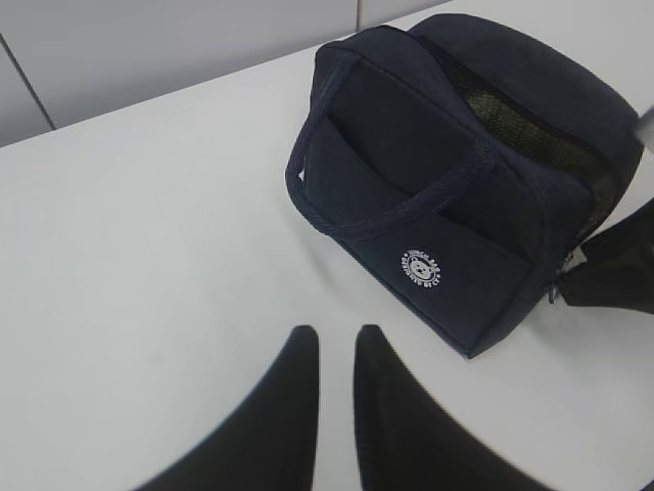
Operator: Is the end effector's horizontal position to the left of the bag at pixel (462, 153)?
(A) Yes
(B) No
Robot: (A)
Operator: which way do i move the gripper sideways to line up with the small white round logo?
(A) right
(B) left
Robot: (A)
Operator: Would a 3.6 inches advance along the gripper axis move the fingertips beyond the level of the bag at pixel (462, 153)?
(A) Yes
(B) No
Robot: (B)
